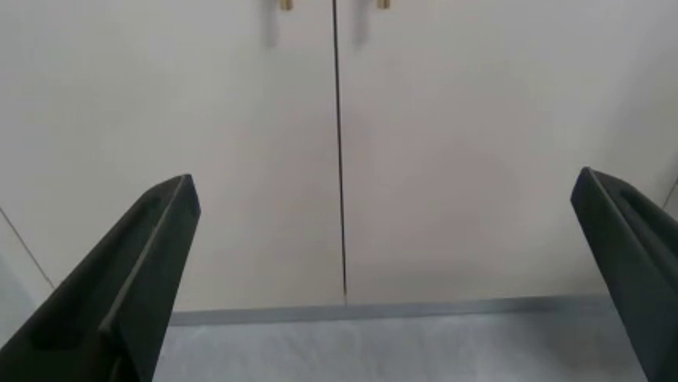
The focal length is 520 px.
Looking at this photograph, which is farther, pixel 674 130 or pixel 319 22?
pixel 674 130

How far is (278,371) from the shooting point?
75.3 cm

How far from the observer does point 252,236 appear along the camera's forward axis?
24.46 inches

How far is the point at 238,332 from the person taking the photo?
0.803 m

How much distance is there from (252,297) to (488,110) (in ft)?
1.291

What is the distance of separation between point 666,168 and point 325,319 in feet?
1.700

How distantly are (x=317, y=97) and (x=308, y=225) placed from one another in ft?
0.575

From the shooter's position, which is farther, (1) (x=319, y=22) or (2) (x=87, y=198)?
(2) (x=87, y=198)

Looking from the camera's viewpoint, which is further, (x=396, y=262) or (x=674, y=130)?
(x=396, y=262)

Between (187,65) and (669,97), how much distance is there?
1.575ft

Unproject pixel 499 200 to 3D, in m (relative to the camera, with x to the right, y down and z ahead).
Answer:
(0.189, 0.012, 0.604)

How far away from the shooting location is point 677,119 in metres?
0.539

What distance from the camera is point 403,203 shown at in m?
0.599

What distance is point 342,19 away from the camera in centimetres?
45.1

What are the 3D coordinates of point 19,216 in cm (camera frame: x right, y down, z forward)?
(-36.0, 2.9, 57.9)

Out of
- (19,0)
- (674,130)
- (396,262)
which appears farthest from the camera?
(396,262)

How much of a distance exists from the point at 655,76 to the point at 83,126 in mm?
568

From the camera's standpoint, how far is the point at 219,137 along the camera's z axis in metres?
0.525

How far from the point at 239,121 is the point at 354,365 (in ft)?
1.403

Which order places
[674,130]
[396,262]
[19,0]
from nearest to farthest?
[19,0], [674,130], [396,262]

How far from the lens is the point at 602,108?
526 mm

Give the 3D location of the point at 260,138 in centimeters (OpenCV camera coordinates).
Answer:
(-8.1, -5.3, 52.9)

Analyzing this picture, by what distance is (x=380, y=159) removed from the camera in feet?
1.816
